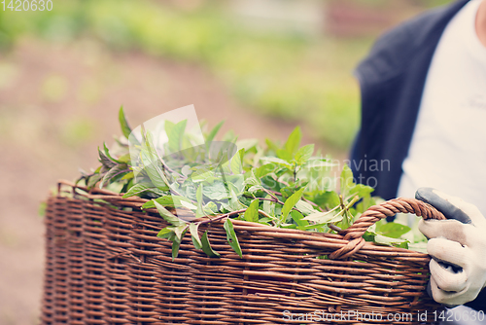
Question: How far is the green leaf near 325,217 from where the picture was taken? Tell me briefly.
Answer: Depth: 47.5 centimeters.

Question: what is distance of the bundle of herbs to the camera
Tell me briefly.
Answer: Roughly 48.2 centimeters from the viewpoint.

Question: Length of the straight line joining the basket rim near 236,223 and the bundle of herbs near 235,184? Tell me briefly.
Answer: 4.9 centimeters

